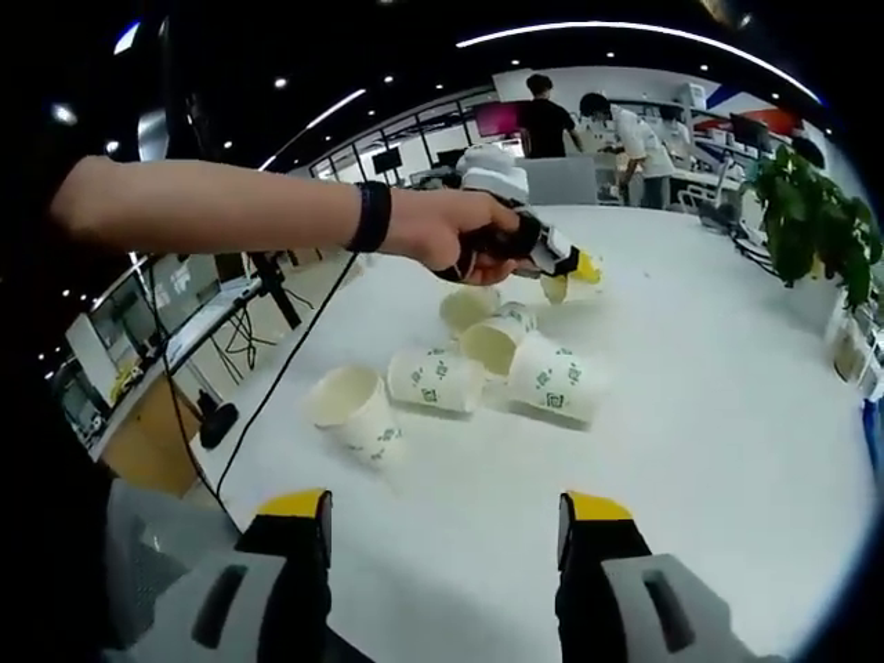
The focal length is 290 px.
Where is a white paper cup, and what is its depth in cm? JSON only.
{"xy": [467, 304], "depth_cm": 36.2}
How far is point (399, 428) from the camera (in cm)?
27.8
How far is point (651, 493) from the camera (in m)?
0.166
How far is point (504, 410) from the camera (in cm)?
28.4
